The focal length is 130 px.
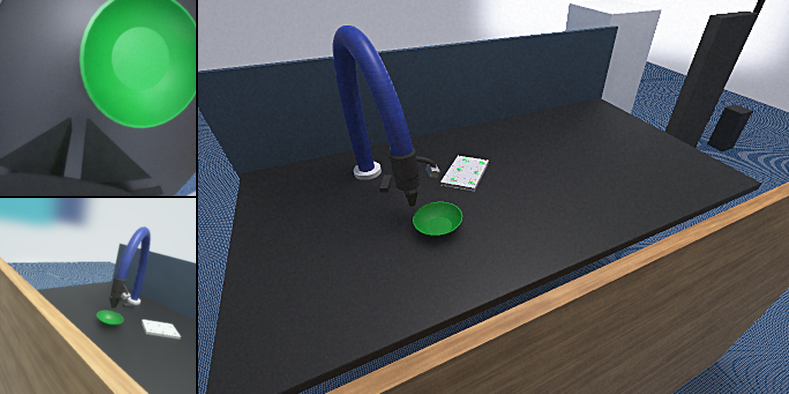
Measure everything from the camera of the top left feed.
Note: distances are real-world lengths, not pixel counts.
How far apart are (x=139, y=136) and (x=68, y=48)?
15.9 centimetres

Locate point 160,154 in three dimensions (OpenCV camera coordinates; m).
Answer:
(0.122, 0.108, 0.209)

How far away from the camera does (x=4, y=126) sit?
16.2 cm

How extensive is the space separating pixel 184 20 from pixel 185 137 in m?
0.207

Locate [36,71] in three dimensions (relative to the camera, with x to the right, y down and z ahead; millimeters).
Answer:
(-72, -31, 134)

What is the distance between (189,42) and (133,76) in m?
0.082

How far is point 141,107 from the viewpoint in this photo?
0.143m

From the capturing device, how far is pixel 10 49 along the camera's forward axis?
0.120m

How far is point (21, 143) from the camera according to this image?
177 mm

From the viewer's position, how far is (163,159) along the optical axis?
0.714ft

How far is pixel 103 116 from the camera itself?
0.537 feet

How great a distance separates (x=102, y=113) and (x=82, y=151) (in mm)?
76

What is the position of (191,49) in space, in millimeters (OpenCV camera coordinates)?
(109, -55, 111)

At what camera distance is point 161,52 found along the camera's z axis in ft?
0.431

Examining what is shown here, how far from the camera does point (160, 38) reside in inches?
4.92

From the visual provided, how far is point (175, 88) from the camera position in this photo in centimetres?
13.6
